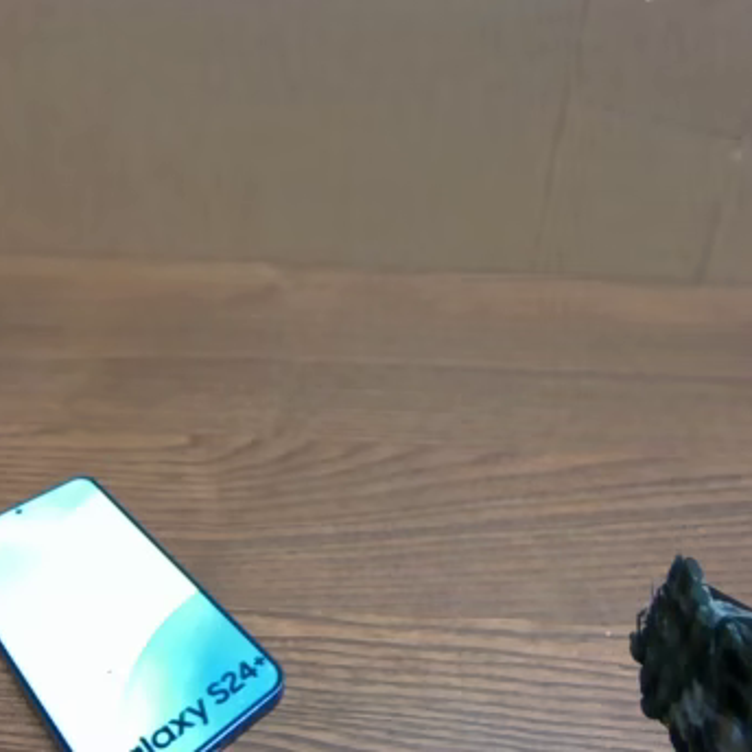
Query: From the wrist camera view, how far is the phone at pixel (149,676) from the fingertips? Reply in plain English.
Result: 19.5 cm.
